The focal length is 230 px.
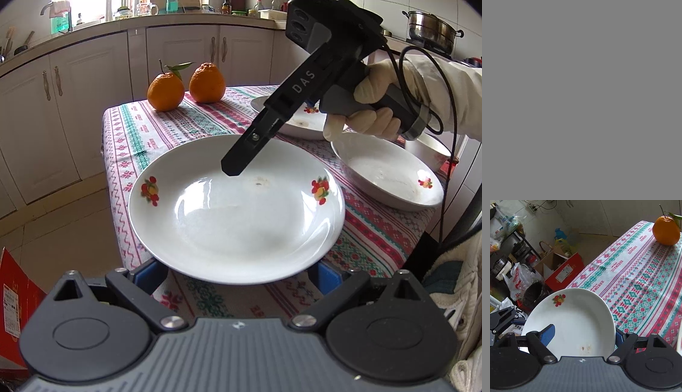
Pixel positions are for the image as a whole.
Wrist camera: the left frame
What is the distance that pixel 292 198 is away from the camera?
0.668 feet

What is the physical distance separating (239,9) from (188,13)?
68.1 centimetres

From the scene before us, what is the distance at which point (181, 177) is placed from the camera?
21.1cm

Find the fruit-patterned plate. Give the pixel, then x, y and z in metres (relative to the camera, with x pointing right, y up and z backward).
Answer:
[235, 217], at (-0.003, -0.012, -0.188)

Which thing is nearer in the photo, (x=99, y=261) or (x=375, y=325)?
(x=375, y=325)

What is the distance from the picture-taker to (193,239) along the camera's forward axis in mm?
167

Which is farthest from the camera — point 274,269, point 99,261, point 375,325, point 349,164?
point 99,261

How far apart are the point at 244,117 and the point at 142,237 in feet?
1.116

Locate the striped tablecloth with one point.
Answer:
(187, 126)

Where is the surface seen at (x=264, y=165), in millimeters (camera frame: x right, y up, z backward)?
(27, 39, -235)

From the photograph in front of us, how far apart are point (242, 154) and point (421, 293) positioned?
5.58 inches

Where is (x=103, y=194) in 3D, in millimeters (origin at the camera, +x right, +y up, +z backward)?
(-736, 46, -1068)

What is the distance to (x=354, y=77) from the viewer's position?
17.0cm

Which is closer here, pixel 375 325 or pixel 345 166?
pixel 375 325

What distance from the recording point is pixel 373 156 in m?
0.313

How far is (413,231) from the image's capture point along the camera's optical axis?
0.199m

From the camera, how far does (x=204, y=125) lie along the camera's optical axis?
1.214 feet

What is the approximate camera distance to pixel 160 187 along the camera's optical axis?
0.193 meters

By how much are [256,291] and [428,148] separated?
38.0 cm
